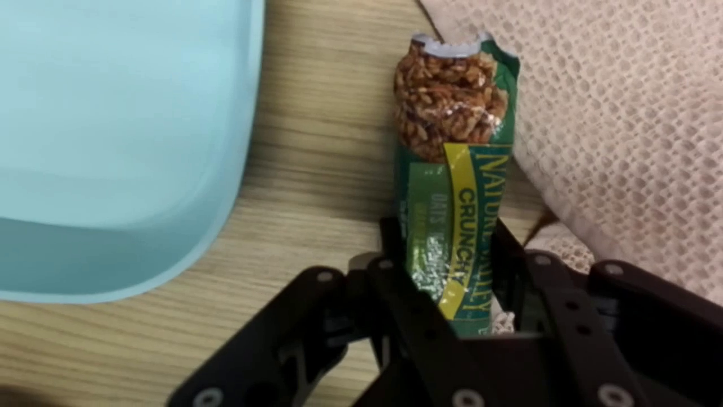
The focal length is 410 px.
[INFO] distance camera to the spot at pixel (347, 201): 0.170 m
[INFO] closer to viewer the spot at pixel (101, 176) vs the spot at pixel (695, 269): the spot at pixel (695, 269)
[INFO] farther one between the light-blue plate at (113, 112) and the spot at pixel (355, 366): the spot at pixel (355, 366)
